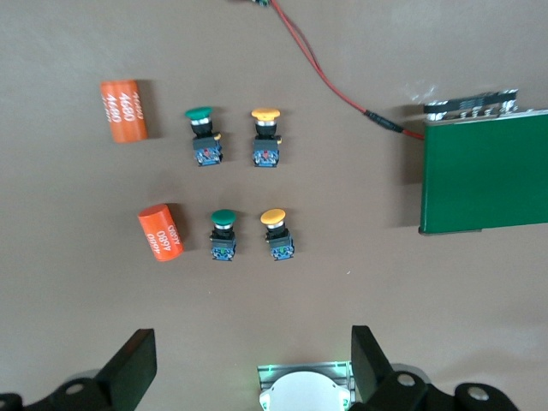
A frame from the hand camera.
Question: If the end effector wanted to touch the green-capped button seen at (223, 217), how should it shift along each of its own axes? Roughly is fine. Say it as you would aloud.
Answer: left by seven centimetres / up by two centimetres / forward by thirty-five centimetres

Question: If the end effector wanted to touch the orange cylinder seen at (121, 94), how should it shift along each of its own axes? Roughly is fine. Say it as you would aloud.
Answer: left by nineteen centimetres / up by nineteen centimetres / forward by twenty-eight centimetres

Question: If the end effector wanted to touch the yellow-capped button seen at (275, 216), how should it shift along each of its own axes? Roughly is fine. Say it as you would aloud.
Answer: right by one centimetre / up by two centimetres / forward by thirty-five centimetres

